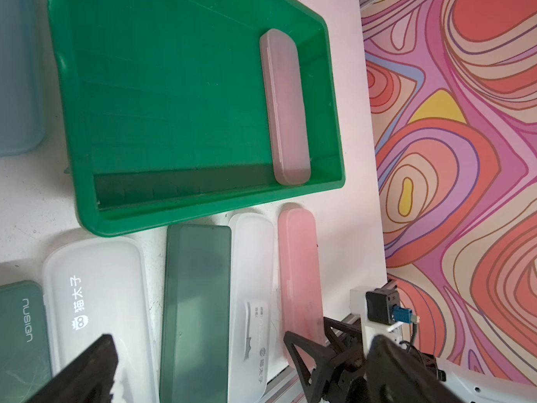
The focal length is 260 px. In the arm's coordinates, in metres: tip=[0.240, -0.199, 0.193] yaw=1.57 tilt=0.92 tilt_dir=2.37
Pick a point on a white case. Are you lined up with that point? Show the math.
White case: pixel (93, 271)
Going straight down, the gripper lands at: (106, 290)
Gap right in the image ≈ -0.011 m
Gap up in the image ≈ 0.016 m
Image right, in the arm's axes = (cos(yaw), sin(yaw)) = (cos(1.57), sin(1.57)) = (0.001, 1.000)
Image up, in the arm's axes = (-sin(yaw), cos(yaw)) = (-1.000, 0.001)
Move = gap right · image right + gap up · image up = -0.011 · (0.001, 1.000) + 0.016 · (-1.000, 0.001) = (-0.016, -0.011) m
Goal = tip + move = (0.240, -0.199) + (-0.016, -0.011) = (0.224, -0.210) m
Length of the move = √((-0.016)² + (-0.011)²) = 0.019 m
Lined up (within 0.02 m)? 0.019 < 0.02, so yes
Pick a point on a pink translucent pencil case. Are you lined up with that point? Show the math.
Pink translucent pencil case: pixel (282, 74)
Going straight down, the gripper lands at: (106, 290)
Gap right in the image ≈ 0.220 m
Gap up in the image ≈ 0.267 m
Image right, in the arm's axes = (cos(yaw), sin(yaw)) = (cos(1.57), sin(1.57)) = (0.001, 1.000)
Image up, in the arm's axes = (-sin(yaw), cos(yaw)) = (-1.000, 0.001)
Move = gap right · image right + gap up · image up = 0.220 · (0.001, 1.000) + 0.267 · (-1.000, 0.001) = (-0.267, 0.220) m
Goal = tip + move = (0.240, -0.199) + (-0.267, 0.220) = (-0.027, 0.021) m
Length of the move = √((-0.267)² + 0.220²) = 0.346 m
Lined up (within 0.02 m)? 0.346 ≥ 0.02, so no
